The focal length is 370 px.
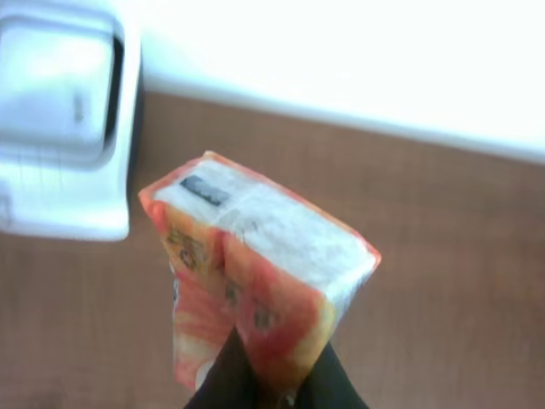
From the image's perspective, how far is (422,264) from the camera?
0.295 metres

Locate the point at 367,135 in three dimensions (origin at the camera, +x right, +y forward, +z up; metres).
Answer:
(0.084, 0.324, 0.061)

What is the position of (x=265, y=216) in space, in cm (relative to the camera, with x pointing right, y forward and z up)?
(-0.1, 7.3, -0.2)

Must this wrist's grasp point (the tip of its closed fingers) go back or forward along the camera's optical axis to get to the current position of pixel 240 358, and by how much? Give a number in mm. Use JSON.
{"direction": "back", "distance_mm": 24}

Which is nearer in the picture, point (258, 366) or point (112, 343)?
point (258, 366)

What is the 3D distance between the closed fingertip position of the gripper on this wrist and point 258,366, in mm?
25

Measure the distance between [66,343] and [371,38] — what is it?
299 millimetres

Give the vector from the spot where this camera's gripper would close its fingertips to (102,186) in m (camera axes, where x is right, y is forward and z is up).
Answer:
(-0.106, 0.134, 0.046)

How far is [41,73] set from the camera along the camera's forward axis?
20.1cm

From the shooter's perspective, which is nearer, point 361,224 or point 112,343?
point 112,343

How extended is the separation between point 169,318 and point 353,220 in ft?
0.507

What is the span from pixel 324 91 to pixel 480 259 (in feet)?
0.650

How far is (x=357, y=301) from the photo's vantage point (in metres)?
0.272

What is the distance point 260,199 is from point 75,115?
0.171 meters

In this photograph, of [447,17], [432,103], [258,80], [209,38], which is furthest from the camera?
[432,103]

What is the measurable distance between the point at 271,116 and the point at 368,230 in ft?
0.402

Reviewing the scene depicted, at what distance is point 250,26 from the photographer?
0.281 m

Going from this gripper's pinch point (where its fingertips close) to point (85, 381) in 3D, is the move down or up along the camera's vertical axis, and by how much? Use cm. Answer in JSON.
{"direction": "down", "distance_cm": 7.1}

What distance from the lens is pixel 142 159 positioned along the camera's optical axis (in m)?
0.272

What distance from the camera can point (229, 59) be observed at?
0.309 metres

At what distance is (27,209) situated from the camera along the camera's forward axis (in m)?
0.233

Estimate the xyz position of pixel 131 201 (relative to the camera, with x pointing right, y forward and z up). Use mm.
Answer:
(-99, 259, 2)

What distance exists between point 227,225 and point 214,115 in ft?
0.793

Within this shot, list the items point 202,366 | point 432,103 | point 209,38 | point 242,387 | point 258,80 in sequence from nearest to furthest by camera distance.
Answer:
point 242,387 → point 202,366 → point 209,38 → point 258,80 → point 432,103

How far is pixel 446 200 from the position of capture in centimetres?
32.0

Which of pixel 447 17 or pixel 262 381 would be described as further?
pixel 447 17

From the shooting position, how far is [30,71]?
20.0 cm
